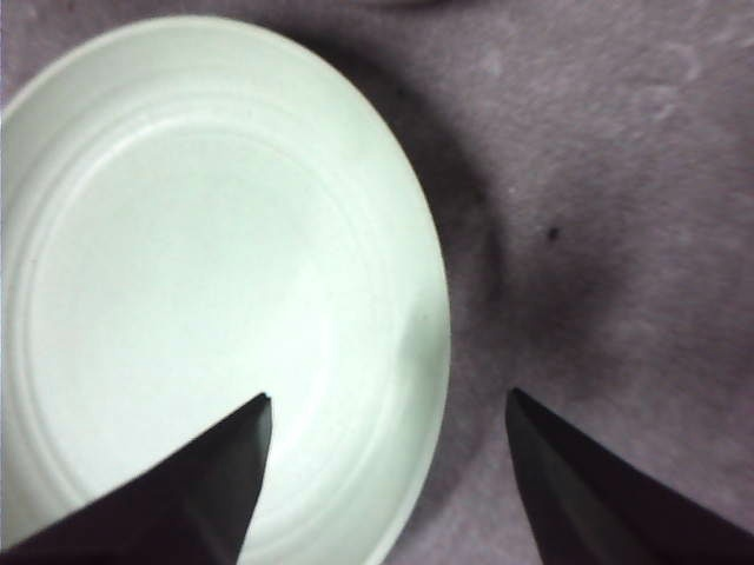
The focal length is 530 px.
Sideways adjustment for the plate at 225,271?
I'd say 5.7 cm left.
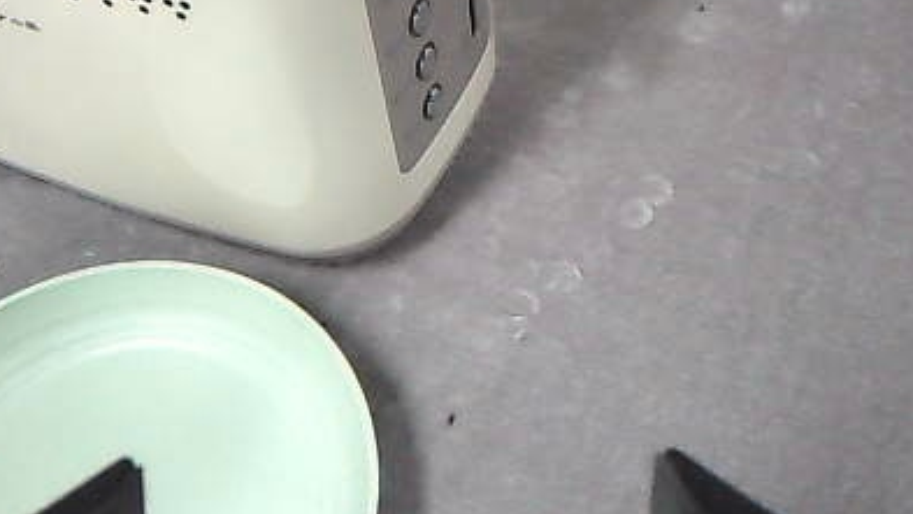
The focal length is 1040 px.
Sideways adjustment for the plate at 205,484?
I'd say 6.9 cm left.
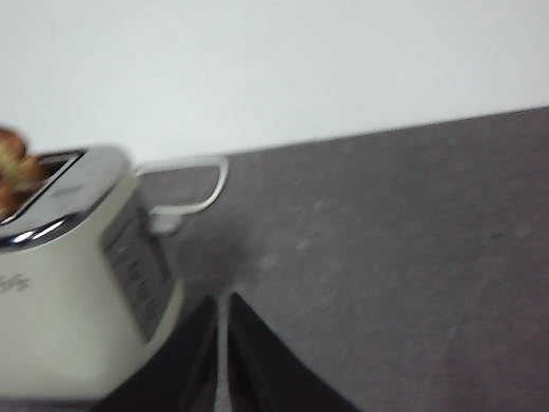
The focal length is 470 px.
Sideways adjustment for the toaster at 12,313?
I'd say 14.8 cm left.
